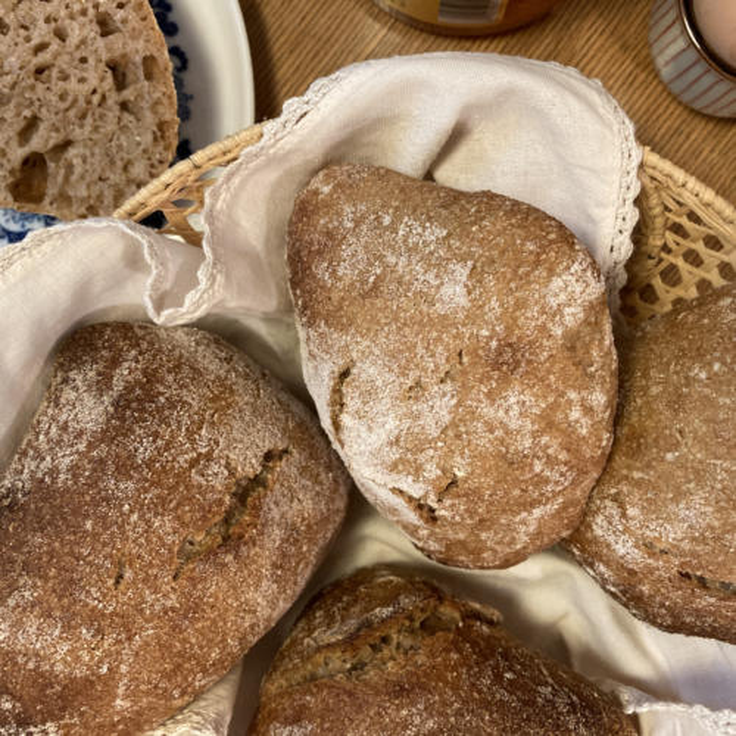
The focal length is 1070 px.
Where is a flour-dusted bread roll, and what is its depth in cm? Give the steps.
Pixel: (454, 359)
Edge pixels: (356, 165), (548, 545)
Apparent span = √((548 − 356)² + (545 − 165)²) = 426 px
Actual span ≈ 12.0 cm
Distance = focal length × actual span / apparent span = 1070 × 12.0 / 426 = 30.1 cm
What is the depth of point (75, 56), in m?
0.391
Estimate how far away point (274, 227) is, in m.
0.339
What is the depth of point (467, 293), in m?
0.296
